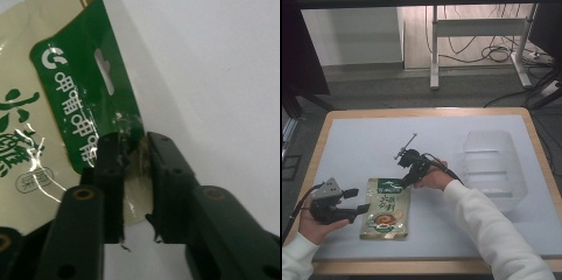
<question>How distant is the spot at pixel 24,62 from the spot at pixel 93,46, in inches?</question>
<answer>1.8 inches.</answer>
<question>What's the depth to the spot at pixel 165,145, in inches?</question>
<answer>3.4 inches.</answer>
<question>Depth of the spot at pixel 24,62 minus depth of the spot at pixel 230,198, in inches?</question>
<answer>2.1 inches.</answer>
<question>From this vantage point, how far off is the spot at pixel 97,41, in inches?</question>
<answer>3.9 inches.</answer>
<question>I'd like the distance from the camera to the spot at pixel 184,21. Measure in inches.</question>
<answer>4.8 inches.</answer>
